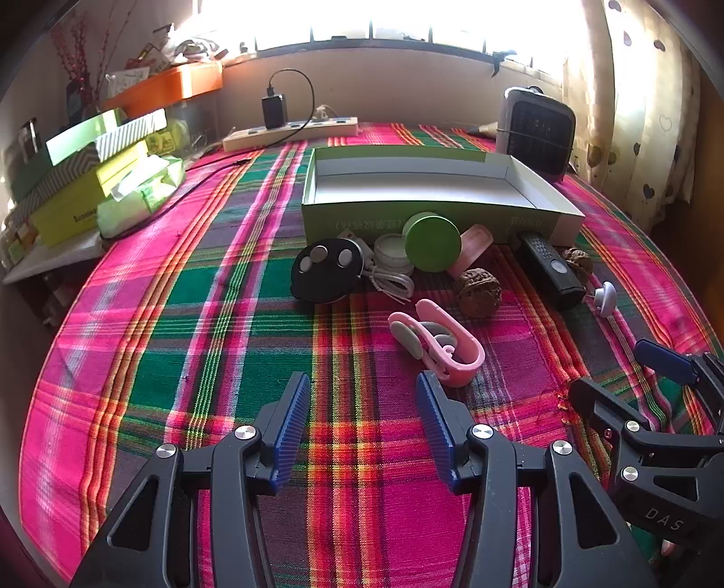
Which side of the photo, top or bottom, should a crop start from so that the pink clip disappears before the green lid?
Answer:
Bottom.
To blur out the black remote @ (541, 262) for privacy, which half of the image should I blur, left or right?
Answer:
Right.
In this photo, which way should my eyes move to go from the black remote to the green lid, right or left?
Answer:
Left.
